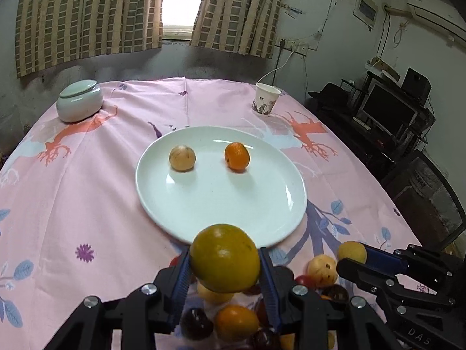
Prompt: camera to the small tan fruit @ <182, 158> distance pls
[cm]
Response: 29.3 centimetres.

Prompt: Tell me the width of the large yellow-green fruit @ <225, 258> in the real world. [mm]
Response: 37 millimetres.

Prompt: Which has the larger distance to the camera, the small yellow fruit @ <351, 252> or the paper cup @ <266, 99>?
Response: The paper cup.

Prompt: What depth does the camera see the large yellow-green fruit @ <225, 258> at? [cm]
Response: 9.5 centimetres.

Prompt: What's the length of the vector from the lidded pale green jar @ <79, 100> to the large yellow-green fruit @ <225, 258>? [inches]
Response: 20.3 inches.

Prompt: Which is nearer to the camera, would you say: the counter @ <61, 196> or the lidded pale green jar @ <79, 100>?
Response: The counter.

